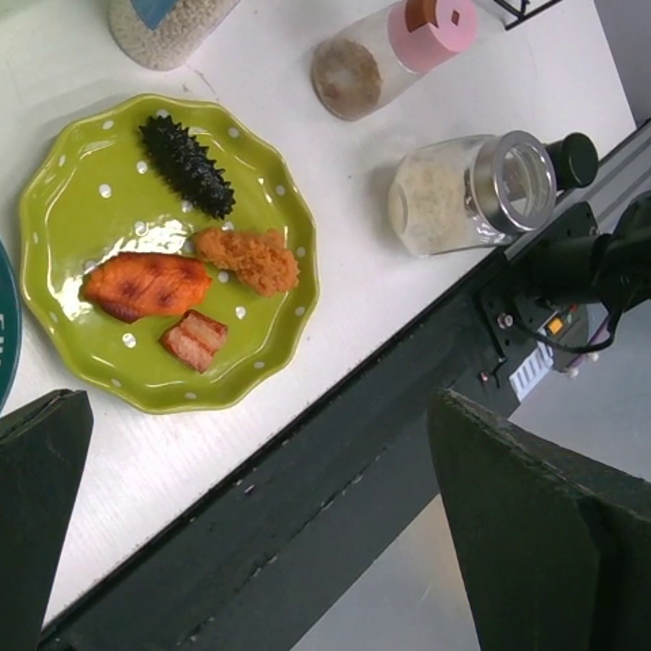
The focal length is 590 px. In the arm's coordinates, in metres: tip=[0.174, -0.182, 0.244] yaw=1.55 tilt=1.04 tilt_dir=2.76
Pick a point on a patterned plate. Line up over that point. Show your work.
Patterned plate: at (103, 210)
Where the gripper would land: (62, 382)
Gap right in the image ≈ 0.019 m
Gap up in the image ≈ 0.102 m
Image right, in the arm's axes = (cos(yaw), sin(yaw)) = (cos(1.55), sin(1.55)) = (0.021, 1.000)
Image up, in the arm's axes = (-sin(yaw), cos(yaw)) = (-1.000, 0.021)
Move = gap right × image right + gap up × image up = 0.019 × (0.021, 1.000) + 0.102 × (-1.000, 0.021) = (-0.102, 0.021) m
Target = tip + move = (0.174, -0.182) + (-0.102, 0.021) = (0.072, -0.161) m
Distance to move = √((-0.102)² + 0.021²) = 0.104 m
Lined up already (within 0.02 m)? 0.104 ≥ 0.02, so no
